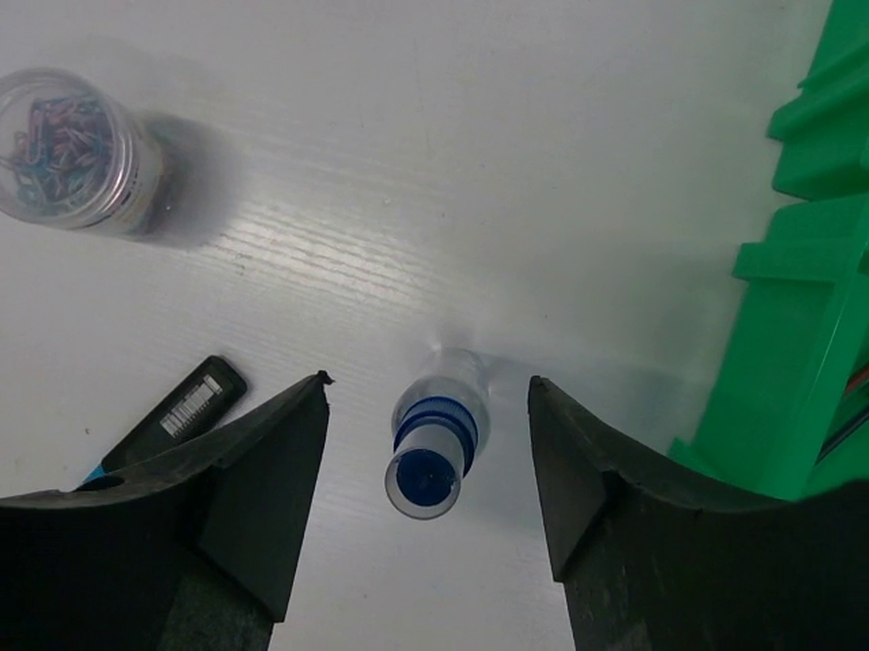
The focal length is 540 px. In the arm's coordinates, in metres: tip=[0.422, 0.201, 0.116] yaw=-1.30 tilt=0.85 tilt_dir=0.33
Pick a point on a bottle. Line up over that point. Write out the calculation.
Bottle: at (435, 437)
Spot straight below the gripper: (429, 385)
Offset right in the image ≈ 0.005 m
Offset up in the image ≈ -0.008 m
Image right, in the arm's axes = (cos(yaw), sin(yaw)) = (cos(-1.30), sin(-1.30)) = (0.267, -0.964)
Image up, in the arm's axes = (-sin(yaw), cos(yaw)) = (0.964, 0.267)
Move = offset right × image right + offset up × image up = 0.005 × (0.267, -0.964) + (-0.008) × (0.964, 0.267) = (-0.006, -0.007) m
New position = tip + move = (0.422, 0.201) + (-0.006, -0.007) = (0.416, 0.194) m
Length of the move = √((-0.006)² + (-0.007)²) = 0.009 m
Lined up to begin with (within 0.02 m)? 0.009 < 0.02, so yes
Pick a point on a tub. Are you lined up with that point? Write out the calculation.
Tub: at (75, 149)
Spot straight below the gripper: (429, 385)
Offset right in the image ≈ -0.136 m
Offset up in the image ≈ 0.082 m
Image right, in the arm's axes = (cos(yaw), sin(yaw)) = (cos(-1.30), sin(-1.30)) = (0.267, -0.964)
Image up, in the arm's axes = (-sin(yaw), cos(yaw)) = (0.964, 0.267)
Move = offset right × image right + offset up × image up = -0.136 × (0.267, -0.964) + 0.082 × (0.964, 0.267) = (0.043, 0.153) m
New position = tip + move = (0.422, 0.201) + (0.043, 0.153) = (0.465, 0.354) m
Length of the move = √(0.043² + 0.153²) = 0.159 m
Lined up (within 0.02 m)? 0.159 ≥ 0.02, so no
